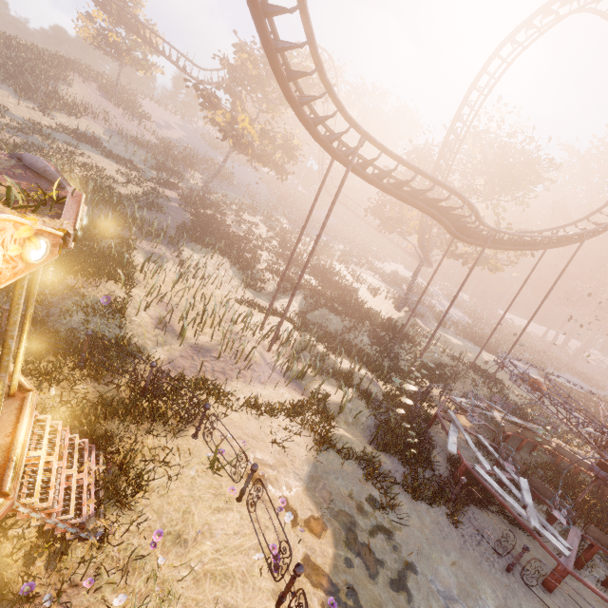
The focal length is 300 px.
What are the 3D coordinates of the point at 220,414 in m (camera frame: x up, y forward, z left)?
(-3.26, 8.95, 2.45)

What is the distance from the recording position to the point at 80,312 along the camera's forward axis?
10.3 meters

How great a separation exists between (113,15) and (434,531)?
175 feet

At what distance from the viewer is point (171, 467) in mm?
6805

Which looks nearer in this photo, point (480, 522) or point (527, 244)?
point (480, 522)

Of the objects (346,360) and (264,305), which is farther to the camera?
(264,305)

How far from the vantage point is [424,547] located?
25.0 ft

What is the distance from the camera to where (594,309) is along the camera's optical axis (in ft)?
175

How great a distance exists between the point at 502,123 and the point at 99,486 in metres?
38.6

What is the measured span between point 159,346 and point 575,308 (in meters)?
73.2

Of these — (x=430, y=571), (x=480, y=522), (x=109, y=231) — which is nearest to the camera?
(x=430, y=571)

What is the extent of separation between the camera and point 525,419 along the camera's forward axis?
1884 cm

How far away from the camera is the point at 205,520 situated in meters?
6.06

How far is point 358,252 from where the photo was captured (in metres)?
47.1

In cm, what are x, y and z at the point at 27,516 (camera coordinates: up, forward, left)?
(-301, 432, 393)

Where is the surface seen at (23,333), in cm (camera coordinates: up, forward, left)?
(-48, 483, 446)

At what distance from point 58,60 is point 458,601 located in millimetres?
60016

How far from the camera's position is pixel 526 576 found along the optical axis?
26.8 feet

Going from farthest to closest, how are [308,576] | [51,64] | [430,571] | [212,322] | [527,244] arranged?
[51,64] → [527,244] → [212,322] → [430,571] → [308,576]

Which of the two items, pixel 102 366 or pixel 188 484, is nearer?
pixel 188 484

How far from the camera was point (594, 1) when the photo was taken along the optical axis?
605 inches

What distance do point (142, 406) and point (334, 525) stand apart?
18.7 feet

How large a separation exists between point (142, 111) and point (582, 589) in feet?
192
